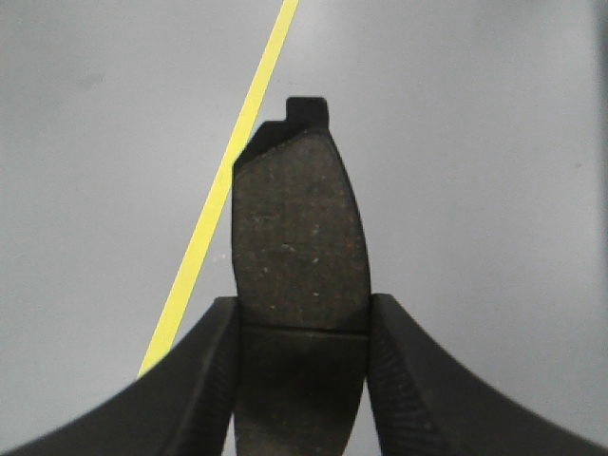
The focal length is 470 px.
When you look at this picture and think about how far things are from the camera, which would you say is nearer, the surface at column 76, row 183 or the surface at column 107, row 350? Answer in JSON.
=> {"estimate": "surface at column 107, row 350"}
Find the depth of the surface at column 124, row 31. Measure in m. Round it. Answer in JSON.
=> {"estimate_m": 1.7}
From this vantage point, how far off is the surface at column 380, row 285, in m? Round it. Answer in JSON.
=> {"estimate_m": 1.1}
Give the depth of the surface at column 307, row 66 relative to the camera. Measure in m. Round it. Answer in JSON.
=> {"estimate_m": 1.5}
Give me the direct distance from the surface at column 184, row 387 to the surface at column 76, row 183. Measure in m. Round it. Answer in JSON.
=> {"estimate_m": 1.5}
